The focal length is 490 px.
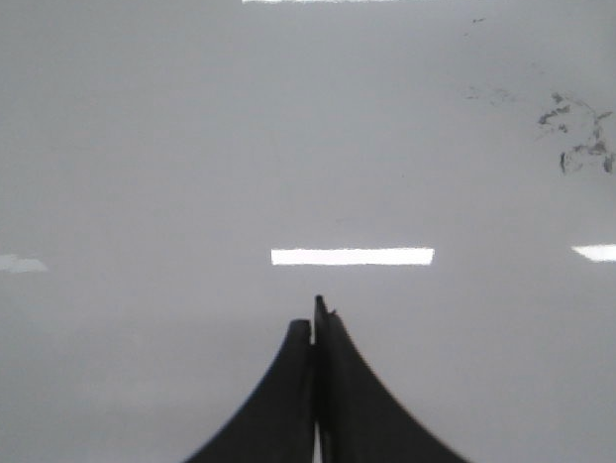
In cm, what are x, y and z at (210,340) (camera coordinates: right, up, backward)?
(-6.5, -7.2, -32.7)

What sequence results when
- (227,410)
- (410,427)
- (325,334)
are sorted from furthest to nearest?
(227,410), (325,334), (410,427)

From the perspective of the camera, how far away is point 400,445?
0.217ft

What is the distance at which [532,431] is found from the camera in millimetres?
319

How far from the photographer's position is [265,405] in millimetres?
78

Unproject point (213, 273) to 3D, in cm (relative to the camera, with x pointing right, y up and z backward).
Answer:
(-6.4, -2.8, -33.1)

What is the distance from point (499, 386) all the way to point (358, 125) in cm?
19.7

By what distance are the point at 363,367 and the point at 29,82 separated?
35.3cm

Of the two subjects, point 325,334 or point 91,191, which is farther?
point 91,191

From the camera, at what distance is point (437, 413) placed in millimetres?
321

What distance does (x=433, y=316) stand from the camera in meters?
0.327

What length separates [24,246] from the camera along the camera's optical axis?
0.335 meters

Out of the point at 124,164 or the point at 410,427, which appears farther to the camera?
the point at 124,164

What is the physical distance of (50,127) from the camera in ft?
1.122

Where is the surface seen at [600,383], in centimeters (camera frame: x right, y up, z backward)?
(19.0, -9.8, -32.2)

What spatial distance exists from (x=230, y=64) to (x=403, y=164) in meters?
0.141

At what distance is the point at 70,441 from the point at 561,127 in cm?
39.1

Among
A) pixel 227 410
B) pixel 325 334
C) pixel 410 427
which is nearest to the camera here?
pixel 410 427

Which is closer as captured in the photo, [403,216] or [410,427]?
[410,427]

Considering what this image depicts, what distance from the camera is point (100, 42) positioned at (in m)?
0.348

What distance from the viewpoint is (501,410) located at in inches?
12.62

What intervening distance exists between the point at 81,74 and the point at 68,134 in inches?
1.71

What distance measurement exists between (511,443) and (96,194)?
0.320m
